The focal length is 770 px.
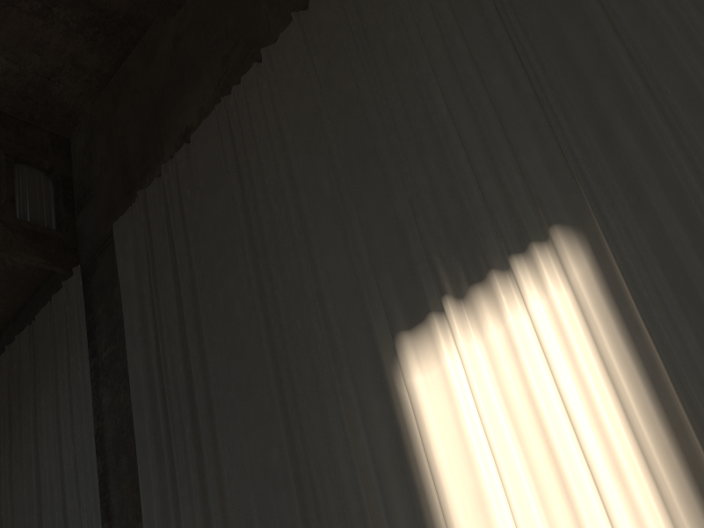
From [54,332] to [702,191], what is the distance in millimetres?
9498

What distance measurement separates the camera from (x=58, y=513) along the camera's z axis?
10.0m

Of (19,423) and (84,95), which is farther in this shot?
(84,95)

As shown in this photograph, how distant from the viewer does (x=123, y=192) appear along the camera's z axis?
11376mm

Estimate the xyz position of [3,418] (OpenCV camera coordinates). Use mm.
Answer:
(-5492, 2440, 12132)

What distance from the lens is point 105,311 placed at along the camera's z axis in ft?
35.7

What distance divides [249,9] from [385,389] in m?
5.76

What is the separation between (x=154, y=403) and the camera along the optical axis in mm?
9067

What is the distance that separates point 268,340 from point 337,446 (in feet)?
5.02

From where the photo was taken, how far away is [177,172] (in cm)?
998

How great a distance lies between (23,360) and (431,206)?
821cm

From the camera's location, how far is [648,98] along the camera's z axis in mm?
5425

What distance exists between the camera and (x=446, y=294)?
6134 millimetres

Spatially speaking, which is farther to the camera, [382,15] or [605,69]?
[382,15]

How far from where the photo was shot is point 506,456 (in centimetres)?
535

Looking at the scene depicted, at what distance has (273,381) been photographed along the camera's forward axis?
7.43 metres

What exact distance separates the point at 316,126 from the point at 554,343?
149 inches

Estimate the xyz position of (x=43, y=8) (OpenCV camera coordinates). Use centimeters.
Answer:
(-429, -351, 1147)

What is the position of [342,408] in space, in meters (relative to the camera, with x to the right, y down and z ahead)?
(-0.09, 1.26, 6.65)

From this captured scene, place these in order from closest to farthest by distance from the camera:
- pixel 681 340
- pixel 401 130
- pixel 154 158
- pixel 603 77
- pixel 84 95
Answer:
pixel 681 340
pixel 603 77
pixel 401 130
pixel 154 158
pixel 84 95

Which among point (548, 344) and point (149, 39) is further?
point (149, 39)

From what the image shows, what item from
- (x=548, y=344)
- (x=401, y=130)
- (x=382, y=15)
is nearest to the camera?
(x=548, y=344)

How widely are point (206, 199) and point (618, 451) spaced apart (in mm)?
5977
